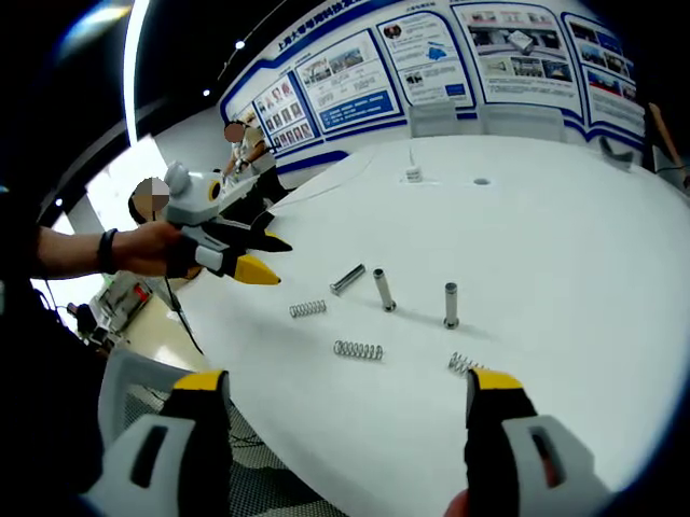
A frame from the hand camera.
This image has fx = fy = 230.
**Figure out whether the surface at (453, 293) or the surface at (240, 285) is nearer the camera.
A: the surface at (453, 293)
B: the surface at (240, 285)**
A

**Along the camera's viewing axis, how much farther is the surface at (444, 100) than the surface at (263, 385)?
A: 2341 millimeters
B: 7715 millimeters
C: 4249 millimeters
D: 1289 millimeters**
D

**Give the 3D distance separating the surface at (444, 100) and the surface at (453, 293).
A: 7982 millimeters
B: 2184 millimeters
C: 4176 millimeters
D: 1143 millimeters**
B

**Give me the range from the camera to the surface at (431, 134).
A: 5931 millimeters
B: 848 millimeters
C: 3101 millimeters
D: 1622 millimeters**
D

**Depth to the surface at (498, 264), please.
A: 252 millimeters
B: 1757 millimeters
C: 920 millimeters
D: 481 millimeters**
A

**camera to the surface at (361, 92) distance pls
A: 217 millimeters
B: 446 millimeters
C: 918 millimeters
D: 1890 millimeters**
D

